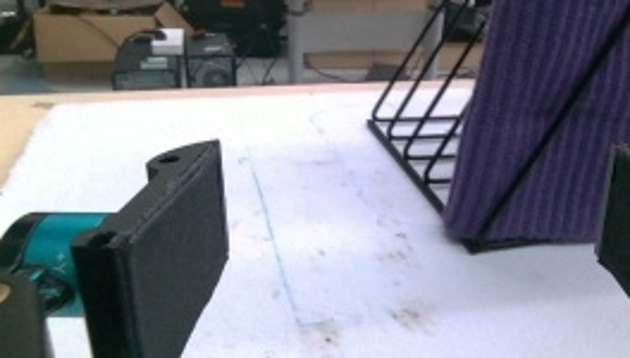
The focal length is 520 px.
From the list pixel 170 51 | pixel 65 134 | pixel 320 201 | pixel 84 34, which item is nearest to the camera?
pixel 320 201

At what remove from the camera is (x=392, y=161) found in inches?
12.81

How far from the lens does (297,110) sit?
1.312 ft

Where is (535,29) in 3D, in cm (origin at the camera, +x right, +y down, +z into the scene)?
(8.9, -6.0, 19.9)

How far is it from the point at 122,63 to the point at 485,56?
4.721ft

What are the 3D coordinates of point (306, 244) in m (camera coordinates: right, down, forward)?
(-0.003, 0.030, 0.246)

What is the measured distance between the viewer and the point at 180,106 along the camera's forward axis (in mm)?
400

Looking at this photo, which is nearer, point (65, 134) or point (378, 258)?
point (378, 258)

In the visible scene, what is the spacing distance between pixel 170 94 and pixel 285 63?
240.3 centimetres

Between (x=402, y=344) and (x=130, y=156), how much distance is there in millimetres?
209

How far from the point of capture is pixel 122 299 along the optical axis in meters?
0.070

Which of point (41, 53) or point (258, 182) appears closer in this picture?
point (258, 182)

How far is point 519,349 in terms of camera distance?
190 millimetres

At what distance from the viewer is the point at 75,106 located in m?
0.395

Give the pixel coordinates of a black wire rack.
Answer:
(428, 139)

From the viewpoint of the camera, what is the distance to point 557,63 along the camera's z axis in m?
0.206

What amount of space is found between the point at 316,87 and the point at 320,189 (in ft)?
0.760

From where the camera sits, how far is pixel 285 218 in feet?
0.870
